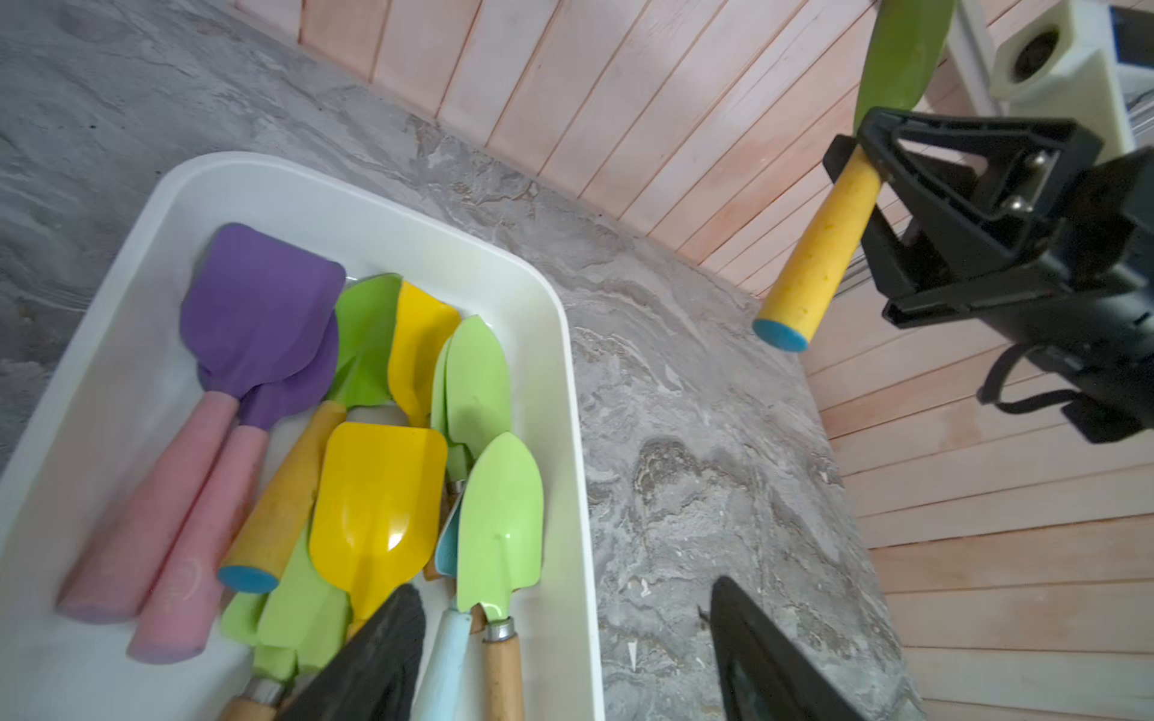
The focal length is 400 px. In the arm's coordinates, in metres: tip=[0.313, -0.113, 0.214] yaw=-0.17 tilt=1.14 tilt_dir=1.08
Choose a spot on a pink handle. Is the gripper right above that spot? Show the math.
Pink handle: at (181, 573)
Spot straight below the gripper: (371, 626)
Offset right in the image ≈ -0.090 m
Offset up in the image ≈ 0.015 m
Image right, in the arm's axes = (cos(yaw), sin(yaw)) = (cos(-0.17), sin(-0.17)) = (0.986, -0.169)
Image up, in the arm's axes = (-sin(yaw), cos(yaw)) = (0.169, 0.986)
Move = offset right · image right + offset up · image up = -0.090 · (0.986, -0.169) + 0.015 · (0.169, 0.986) = (-0.086, 0.030) m
New position = tip + move = (0.313, -0.113) + (-0.086, 0.030) = (0.227, -0.083) m
Distance to move = √((-0.086)² + 0.030²) = 0.091 m
Lined up (within 0.02 m)? 0.091 ≥ 0.02, so no
